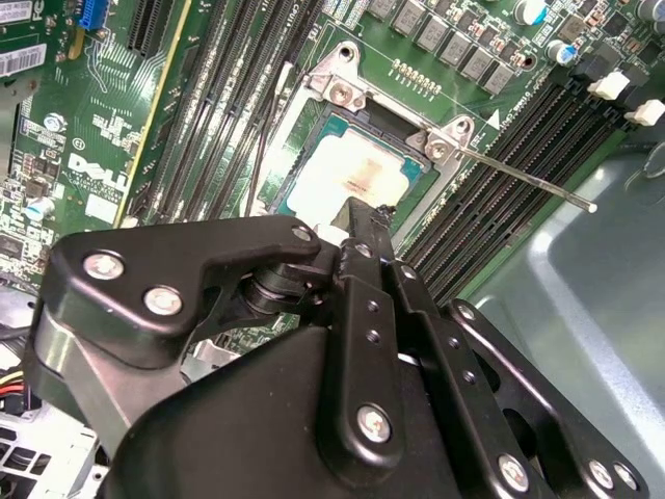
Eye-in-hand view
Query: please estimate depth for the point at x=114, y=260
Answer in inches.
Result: 2.8 in.
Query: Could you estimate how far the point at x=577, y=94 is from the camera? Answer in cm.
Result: 14.9 cm.
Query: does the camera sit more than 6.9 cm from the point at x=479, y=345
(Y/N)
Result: Y.
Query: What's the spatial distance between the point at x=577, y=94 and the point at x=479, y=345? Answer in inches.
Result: 4.1 in.
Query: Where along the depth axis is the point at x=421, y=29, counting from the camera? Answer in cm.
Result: 14.7 cm.
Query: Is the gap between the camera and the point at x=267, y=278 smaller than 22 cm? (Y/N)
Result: Y.
